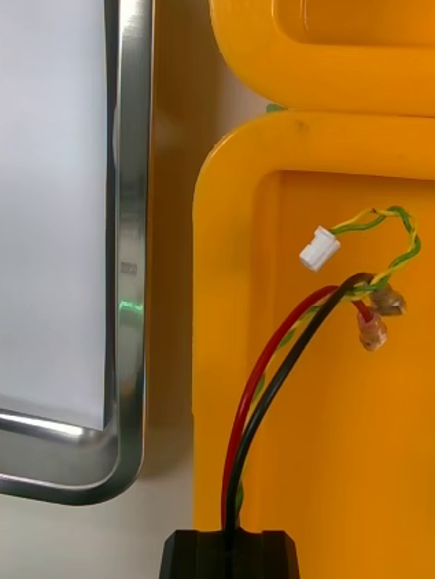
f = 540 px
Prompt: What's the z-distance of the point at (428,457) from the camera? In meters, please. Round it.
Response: 0.24

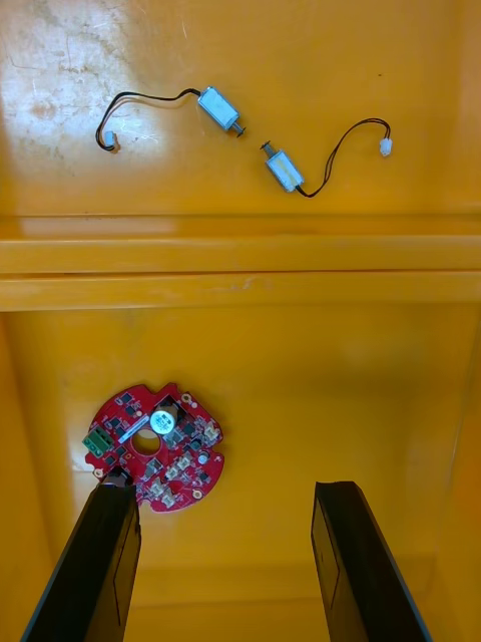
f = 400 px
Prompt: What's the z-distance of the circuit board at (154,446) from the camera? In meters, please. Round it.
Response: 0.26

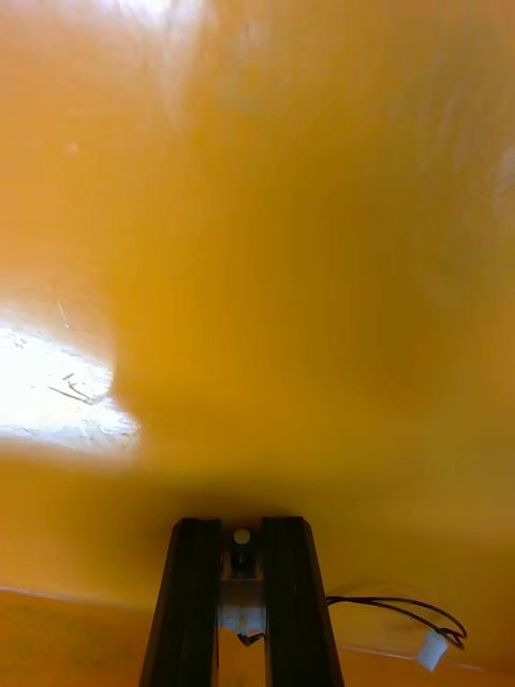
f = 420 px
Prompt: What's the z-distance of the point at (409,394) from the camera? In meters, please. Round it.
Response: 0.08

